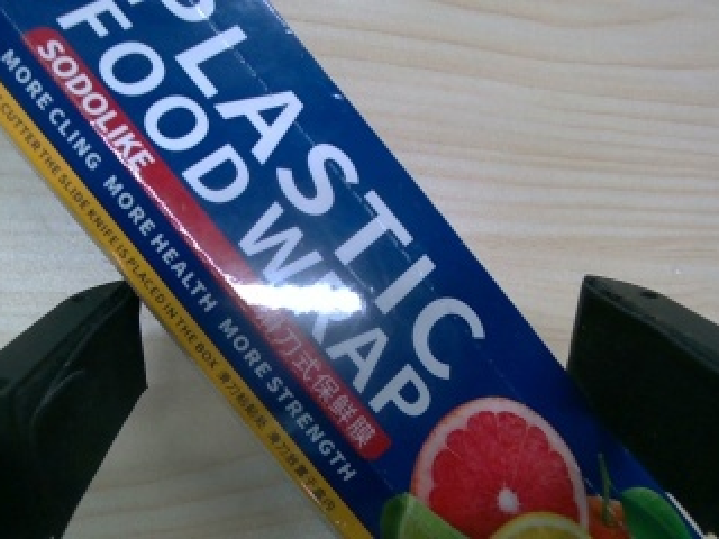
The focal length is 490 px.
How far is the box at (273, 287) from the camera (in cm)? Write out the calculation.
Real size ≈ 4.7 cm
Edges: (192, 354), (408, 178)
Apparent size = √((408 - 192)² + (354 - 178)²) = 279 px
Depth = focal length · real size / apparent size = 490 · 4.7 / 279 = 8.3 cm
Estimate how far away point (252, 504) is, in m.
0.12
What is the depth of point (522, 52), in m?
0.16
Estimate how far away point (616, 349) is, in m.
0.07
